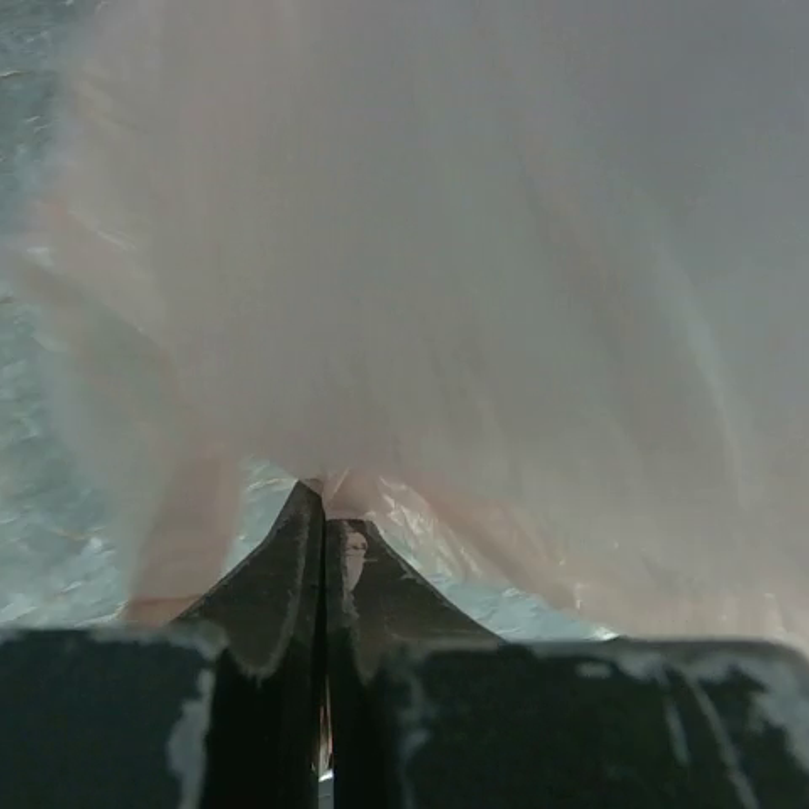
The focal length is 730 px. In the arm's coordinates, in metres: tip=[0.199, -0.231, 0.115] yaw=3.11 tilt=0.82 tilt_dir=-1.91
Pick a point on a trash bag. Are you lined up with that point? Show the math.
Trash bag: at (558, 265)
Spot straight below the gripper: (237, 431)
Error right in the picture ≈ 0.112 m
Error up in the picture ≈ 0.056 m
Picture right, in the arm's axes = (cos(yaw), sin(yaw)) = (cos(3.11), sin(3.11)) = (-1.000, 0.032)
Picture up, in the arm's axes = (-sin(yaw), cos(yaw)) = (-0.032, -1.000)
Move = error right × picture right + error up × picture up = 0.112 × (-1.000, 0.032) + 0.056 × (-0.032, -1.000) = (-0.114, -0.052) m
Target = tip + move = (0.199, -0.231) + (-0.114, -0.052) = (0.085, -0.283) m
Length of the move = √((-0.114)² + (-0.052)²) = 0.125 m
Lined up (within 0.02 m)? 0.125 ≥ 0.02, so no
